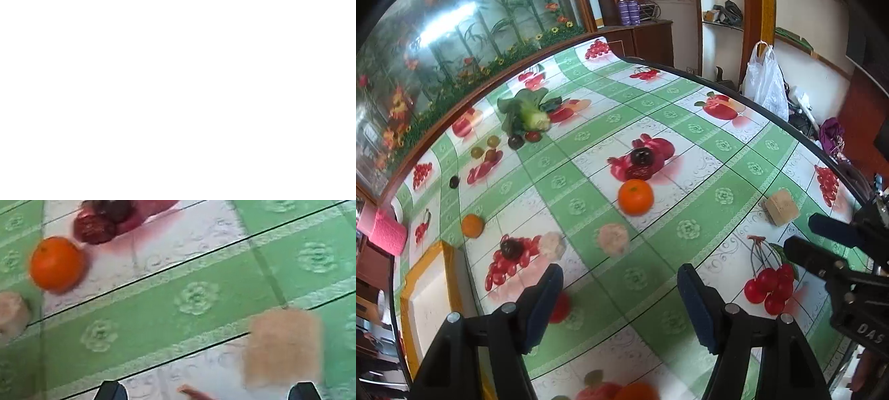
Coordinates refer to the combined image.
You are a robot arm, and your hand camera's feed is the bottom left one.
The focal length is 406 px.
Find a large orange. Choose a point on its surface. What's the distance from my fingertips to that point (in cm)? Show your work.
Where the fingertips would meet: pixel (206, 397), depth ≈ 12.9 cm
Large orange: pixel (56, 263), depth ≈ 23.0 cm
Forward = object depth - fingertip depth = 23.0 - 12.9 = 10.1 cm
Right of the fingertips ≈ -8.8 cm
Down from the fingertips ≈ -5.0 cm
Total distance = √(forward² + right² + down²) = √(10.1² + (-8.8)² + (-5.0)²) = 14.3 cm
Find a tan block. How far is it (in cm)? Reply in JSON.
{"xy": [284, 350], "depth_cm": 14.9}
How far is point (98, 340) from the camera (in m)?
0.21
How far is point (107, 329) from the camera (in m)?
0.22
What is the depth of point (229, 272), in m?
0.22
